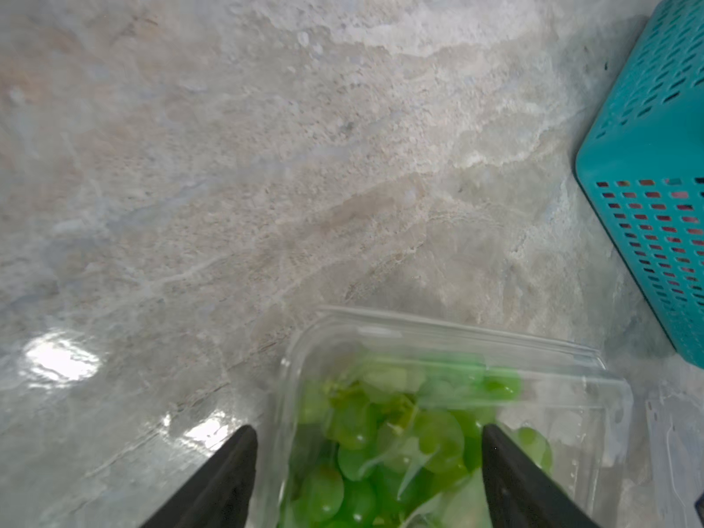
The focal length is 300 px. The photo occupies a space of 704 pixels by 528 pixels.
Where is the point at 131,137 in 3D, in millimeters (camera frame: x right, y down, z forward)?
(-84, -46, 120)

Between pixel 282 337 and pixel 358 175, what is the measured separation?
85 mm

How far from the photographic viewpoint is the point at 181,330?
0.128 metres

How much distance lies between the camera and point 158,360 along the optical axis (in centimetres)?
12.5

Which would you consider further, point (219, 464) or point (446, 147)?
point (446, 147)

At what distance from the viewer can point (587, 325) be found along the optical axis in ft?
0.767

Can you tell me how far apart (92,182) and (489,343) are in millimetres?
218

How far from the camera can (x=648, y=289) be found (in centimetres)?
24.9

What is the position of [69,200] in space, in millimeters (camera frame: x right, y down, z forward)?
(-102, -22, 114)

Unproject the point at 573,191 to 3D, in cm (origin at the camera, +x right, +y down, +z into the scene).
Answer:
(17.4, -5.3, 22.1)

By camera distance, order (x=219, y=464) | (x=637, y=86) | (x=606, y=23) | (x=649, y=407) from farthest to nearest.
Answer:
1. (x=649, y=407)
2. (x=606, y=23)
3. (x=637, y=86)
4. (x=219, y=464)

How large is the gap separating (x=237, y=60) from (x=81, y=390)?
0.138 meters

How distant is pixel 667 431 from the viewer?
297 millimetres

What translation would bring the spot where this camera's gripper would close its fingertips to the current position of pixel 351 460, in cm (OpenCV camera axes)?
(-0.6, 2.4, 2.8)

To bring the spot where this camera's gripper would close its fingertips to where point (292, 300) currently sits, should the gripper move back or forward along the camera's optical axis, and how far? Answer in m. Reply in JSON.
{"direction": "forward", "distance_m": 0.050}

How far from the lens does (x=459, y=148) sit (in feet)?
0.584

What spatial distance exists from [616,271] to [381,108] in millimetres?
251

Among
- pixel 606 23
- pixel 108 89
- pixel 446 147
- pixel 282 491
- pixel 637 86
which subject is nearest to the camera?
pixel 108 89

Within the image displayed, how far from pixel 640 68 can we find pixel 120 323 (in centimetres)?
35.1

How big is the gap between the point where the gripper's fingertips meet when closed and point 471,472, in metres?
0.066

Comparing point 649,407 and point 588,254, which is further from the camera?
point 649,407

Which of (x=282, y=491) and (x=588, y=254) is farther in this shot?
(x=588, y=254)

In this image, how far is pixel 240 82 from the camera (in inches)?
5.26

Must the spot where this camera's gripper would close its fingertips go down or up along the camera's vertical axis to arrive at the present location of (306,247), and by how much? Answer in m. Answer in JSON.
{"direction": "up", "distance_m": 0.060}

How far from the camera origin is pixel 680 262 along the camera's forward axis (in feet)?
0.658

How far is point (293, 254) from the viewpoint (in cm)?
14.3

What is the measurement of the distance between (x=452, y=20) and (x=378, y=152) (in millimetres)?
93
